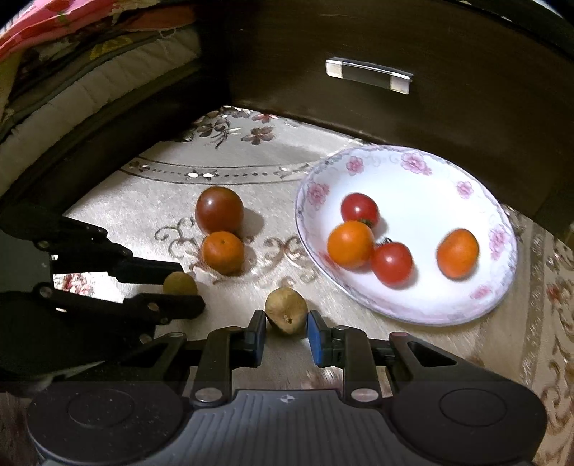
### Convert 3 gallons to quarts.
12 quarts

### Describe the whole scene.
A black gripper holds a small, round, yellowish-brown fruit above a patterned cloth. Nearby are more small round fruits or tomatoes, some on the cloth and some in a white dish with pink flowers. Another black mechanical part is on the left, and a dark panel with a metal handle is at the back.

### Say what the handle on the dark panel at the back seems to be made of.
Shiny metal

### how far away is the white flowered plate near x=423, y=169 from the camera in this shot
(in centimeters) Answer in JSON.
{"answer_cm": 22.5}

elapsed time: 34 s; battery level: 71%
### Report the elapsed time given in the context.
The elapsed time is 34 seconds.

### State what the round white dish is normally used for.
Holding or serving food

